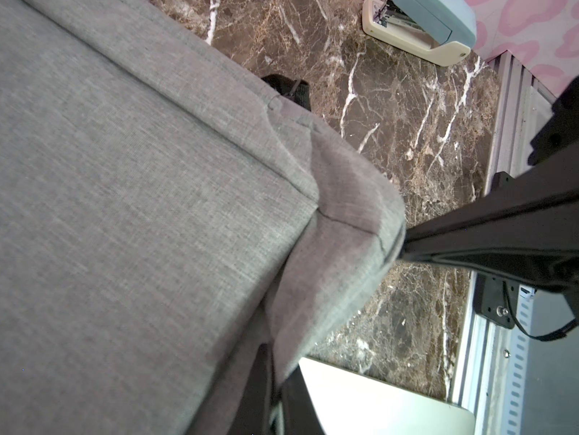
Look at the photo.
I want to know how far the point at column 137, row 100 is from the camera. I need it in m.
0.107 meters

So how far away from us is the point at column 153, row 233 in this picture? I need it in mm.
95 millimeters

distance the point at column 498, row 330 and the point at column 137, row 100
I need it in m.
0.473 meters

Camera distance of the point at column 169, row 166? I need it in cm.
10.3 centimeters

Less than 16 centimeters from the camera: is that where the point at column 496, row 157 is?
no

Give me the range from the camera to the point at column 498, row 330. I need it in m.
0.352 meters

